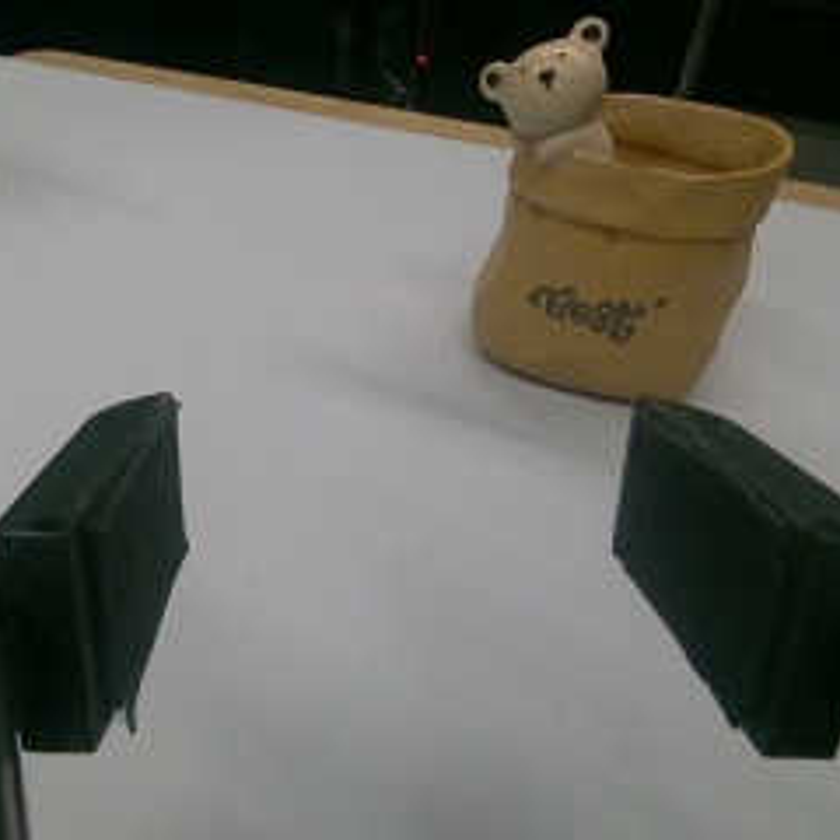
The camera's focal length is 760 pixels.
<question>Suppose the image is mirrored so that its top and bottom trade places. Is the tan pot near column 610, row 278 then on the right or left side?</question>
<answer>right</answer>
<question>Suppose I mirror this picture across its horizontal axis. Would the tan pot near column 610, row 278 then appear on the left or right?</question>
<answer>right</answer>
